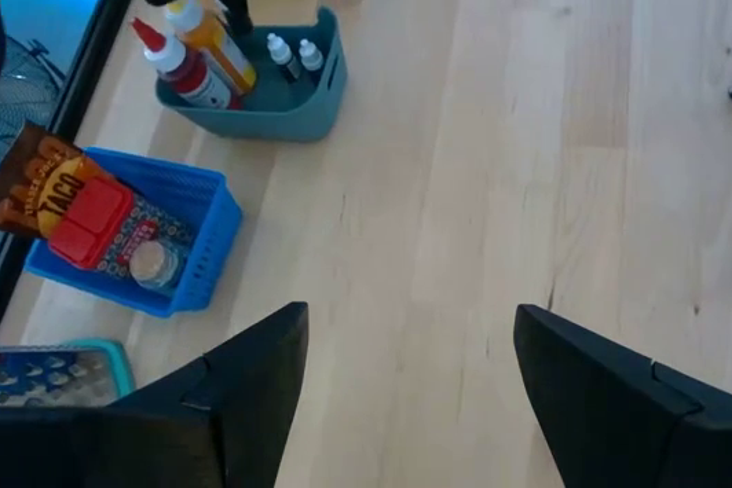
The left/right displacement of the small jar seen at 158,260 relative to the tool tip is sixteen centimetres to the left.
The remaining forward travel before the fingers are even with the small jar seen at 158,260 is twenty centimetres.
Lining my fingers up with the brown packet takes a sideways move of twenty-five centimetres to the left.
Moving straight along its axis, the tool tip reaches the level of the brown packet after twenty-two centimetres.
